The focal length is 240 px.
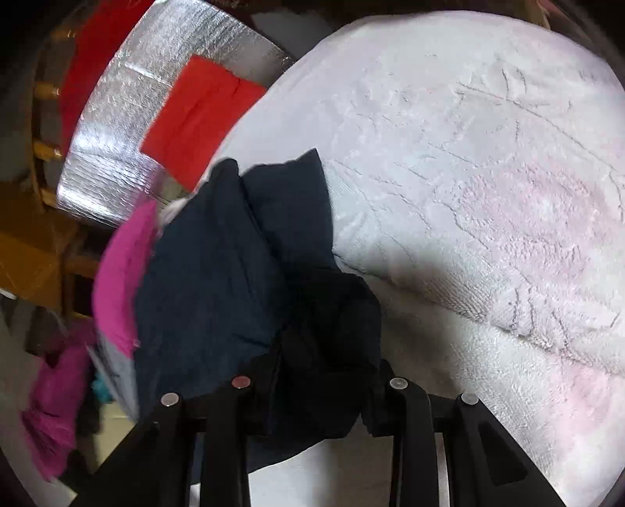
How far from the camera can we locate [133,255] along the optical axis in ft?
1.412

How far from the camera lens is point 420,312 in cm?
12.7

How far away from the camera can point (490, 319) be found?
10.0cm

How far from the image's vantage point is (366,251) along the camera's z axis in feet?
0.550

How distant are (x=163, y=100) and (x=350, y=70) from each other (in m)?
0.696

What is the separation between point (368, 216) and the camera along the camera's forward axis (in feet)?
0.577

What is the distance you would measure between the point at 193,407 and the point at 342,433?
0.230 feet

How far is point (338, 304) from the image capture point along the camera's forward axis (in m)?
0.113

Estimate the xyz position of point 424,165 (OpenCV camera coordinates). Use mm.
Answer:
(81, -80, 153)

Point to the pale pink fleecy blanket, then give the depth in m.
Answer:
(488, 195), 0.116 m

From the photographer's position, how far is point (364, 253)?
0.168m

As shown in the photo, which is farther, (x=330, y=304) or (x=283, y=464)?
(x=283, y=464)

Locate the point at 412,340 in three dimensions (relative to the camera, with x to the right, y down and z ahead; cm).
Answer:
(5.4, 3.7, 12.3)

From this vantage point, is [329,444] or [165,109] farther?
[165,109]

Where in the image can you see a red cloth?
(195, 117)

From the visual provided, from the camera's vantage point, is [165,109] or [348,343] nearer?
[348,343]

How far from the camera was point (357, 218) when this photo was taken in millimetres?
183

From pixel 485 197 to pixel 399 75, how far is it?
0.627 feet

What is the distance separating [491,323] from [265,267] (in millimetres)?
141
